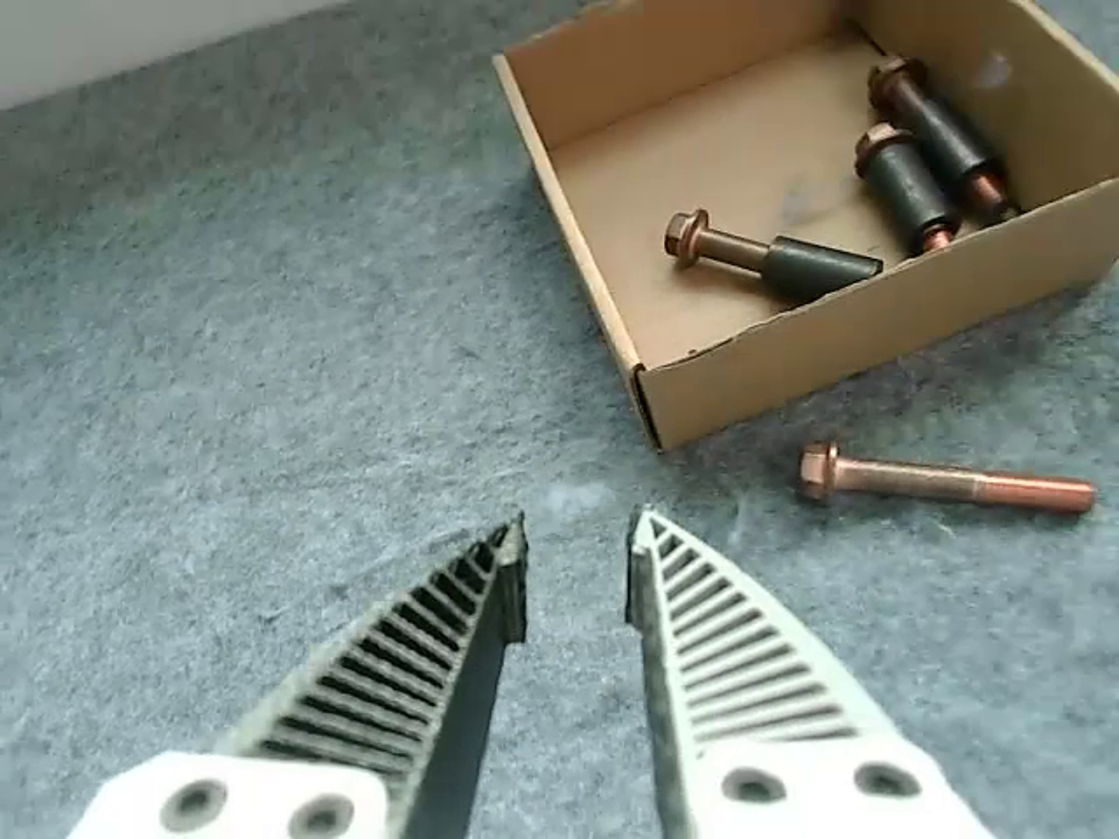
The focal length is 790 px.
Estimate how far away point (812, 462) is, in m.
0.22
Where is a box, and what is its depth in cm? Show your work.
Position in the image: (875, 334)
Edge pixels: (570, 252), (1085, 49)
Span in pixels = sqrt((1085 - 570)^2 + (252 - 49)^2) = 554 px
Real span: about 15.4 cm
Depth = focal length * real span / span in pixels = 790 * 15.4 / 554 = 22.0 cm
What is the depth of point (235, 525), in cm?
28.3
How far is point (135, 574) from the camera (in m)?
0.28
